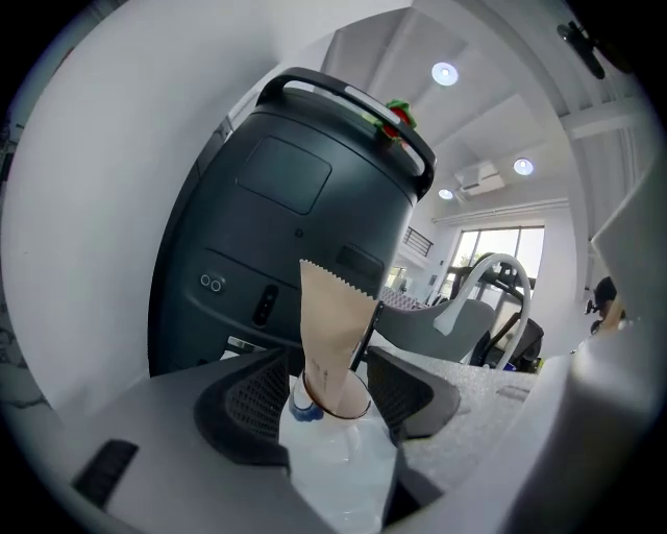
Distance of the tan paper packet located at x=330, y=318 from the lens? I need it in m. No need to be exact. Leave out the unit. 0.08
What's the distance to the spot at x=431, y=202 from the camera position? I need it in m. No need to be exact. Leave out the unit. 5.63
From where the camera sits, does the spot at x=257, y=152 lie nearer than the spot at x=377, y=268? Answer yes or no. yes
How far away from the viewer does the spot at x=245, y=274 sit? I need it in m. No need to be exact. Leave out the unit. 0.28
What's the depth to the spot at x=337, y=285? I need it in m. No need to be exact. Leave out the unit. 0.08
